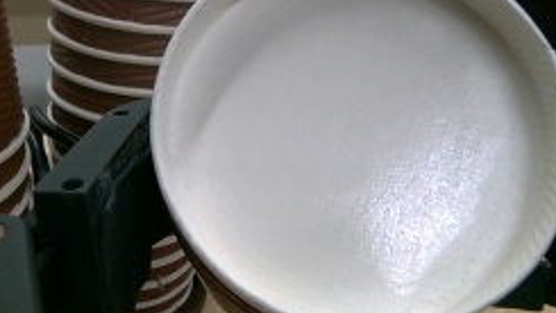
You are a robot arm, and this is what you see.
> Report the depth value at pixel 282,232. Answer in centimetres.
Depth: 8.8 cm.
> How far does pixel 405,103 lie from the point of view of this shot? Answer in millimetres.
Close to 93 mm.
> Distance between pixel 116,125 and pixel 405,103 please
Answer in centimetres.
roughly 5.4 cm
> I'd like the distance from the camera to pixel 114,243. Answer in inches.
About 3.2 in from the camera.
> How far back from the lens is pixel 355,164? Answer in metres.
Depth: 0.091 m.
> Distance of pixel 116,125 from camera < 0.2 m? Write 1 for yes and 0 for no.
1
